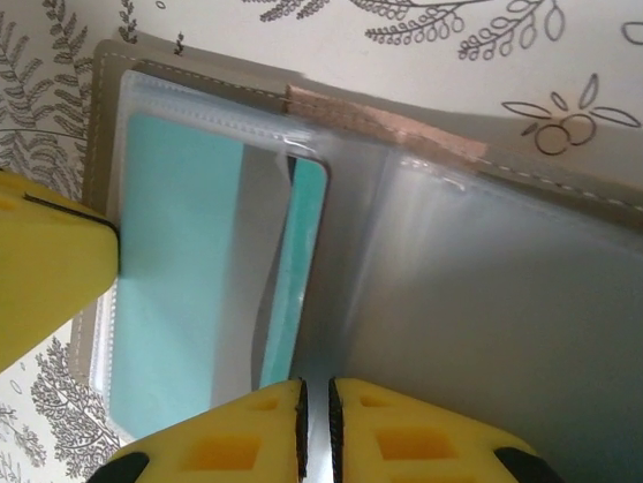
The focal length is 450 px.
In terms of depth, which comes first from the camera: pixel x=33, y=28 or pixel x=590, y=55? pixel x=590, y=55
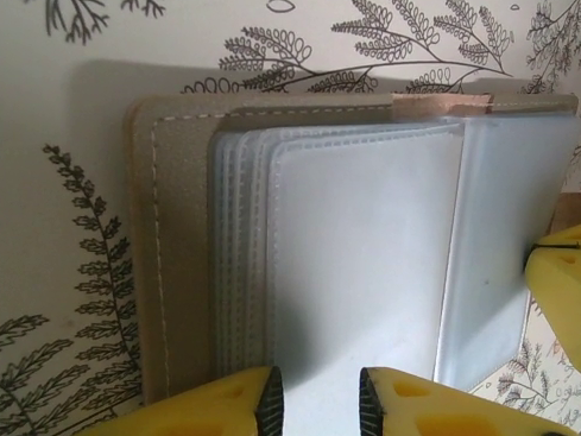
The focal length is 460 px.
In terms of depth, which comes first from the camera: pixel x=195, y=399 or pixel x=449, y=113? pixel x=195, y=399
